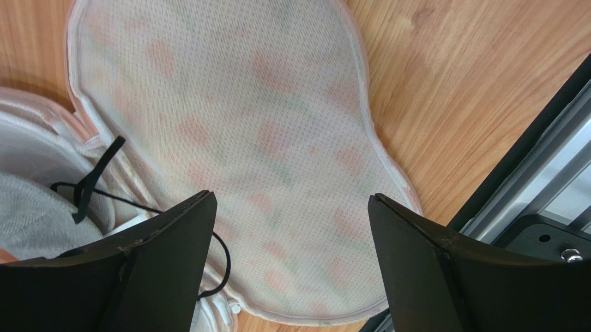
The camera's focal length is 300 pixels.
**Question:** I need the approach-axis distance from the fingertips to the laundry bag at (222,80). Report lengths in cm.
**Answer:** 8.2 cm

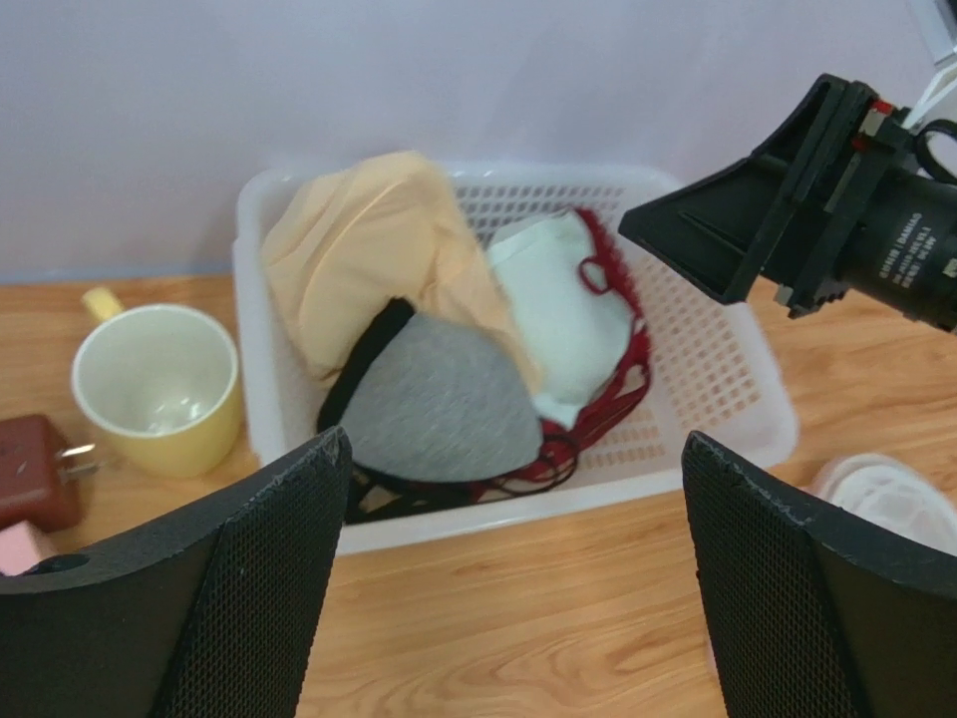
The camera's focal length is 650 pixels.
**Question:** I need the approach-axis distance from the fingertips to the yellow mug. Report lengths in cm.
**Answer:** 16.9 cm

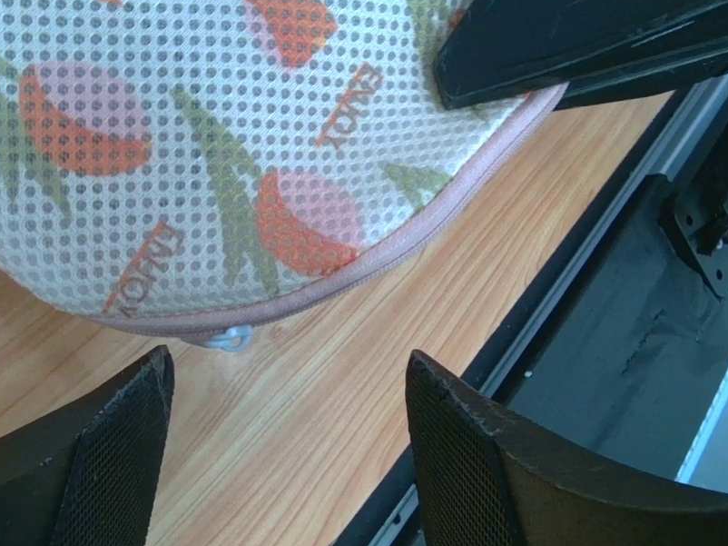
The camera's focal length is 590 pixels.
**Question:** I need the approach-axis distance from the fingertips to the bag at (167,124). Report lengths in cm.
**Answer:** 3.2 cm

